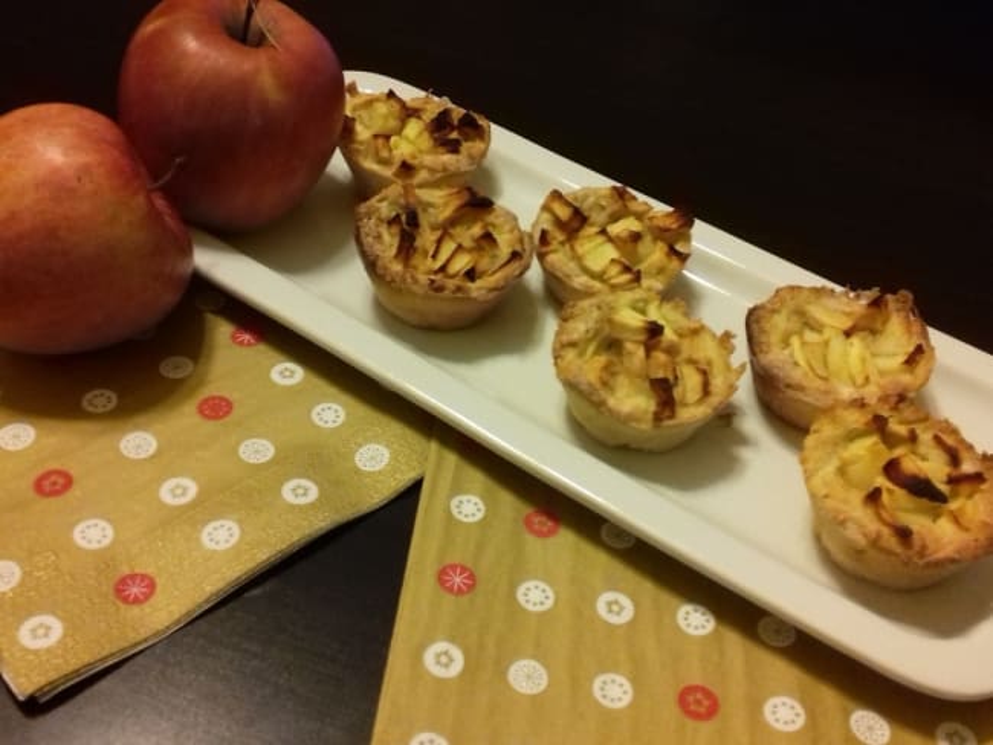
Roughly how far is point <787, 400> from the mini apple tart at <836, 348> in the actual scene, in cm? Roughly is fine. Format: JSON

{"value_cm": 3}

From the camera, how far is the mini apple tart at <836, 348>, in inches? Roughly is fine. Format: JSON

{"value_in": 20}

